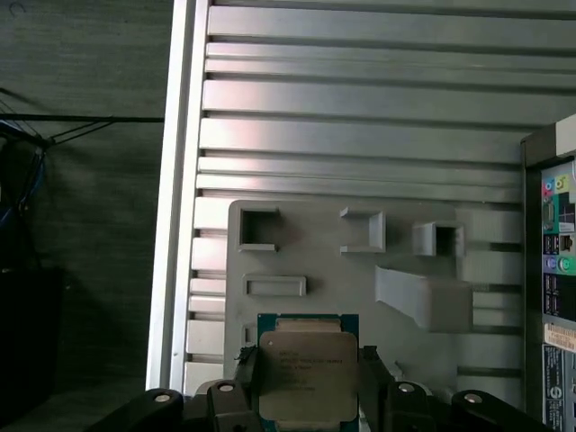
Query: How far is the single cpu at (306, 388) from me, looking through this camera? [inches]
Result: 6.0 in
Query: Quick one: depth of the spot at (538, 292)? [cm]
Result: 32.0 cm
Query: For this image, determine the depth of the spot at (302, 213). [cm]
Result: 34.0 cm
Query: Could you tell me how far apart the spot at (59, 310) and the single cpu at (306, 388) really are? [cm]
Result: 127.5 cm
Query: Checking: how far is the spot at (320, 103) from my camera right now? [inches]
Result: 13.9 in
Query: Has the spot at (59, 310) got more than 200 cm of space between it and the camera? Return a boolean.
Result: False
